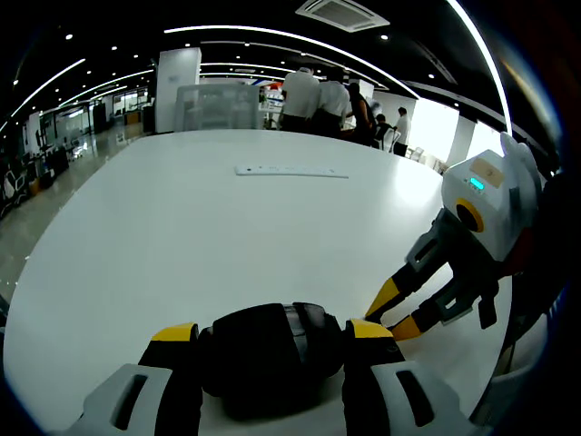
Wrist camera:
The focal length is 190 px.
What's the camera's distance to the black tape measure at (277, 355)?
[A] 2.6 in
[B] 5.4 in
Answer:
A
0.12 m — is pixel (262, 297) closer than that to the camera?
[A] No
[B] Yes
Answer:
A
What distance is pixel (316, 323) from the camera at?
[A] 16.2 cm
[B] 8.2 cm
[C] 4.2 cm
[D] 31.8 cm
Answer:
B
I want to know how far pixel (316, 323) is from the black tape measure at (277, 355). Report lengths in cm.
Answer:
2.5 cm
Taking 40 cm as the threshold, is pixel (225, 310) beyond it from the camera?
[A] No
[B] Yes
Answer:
A
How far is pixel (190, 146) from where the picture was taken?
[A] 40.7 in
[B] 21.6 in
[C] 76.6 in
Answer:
B
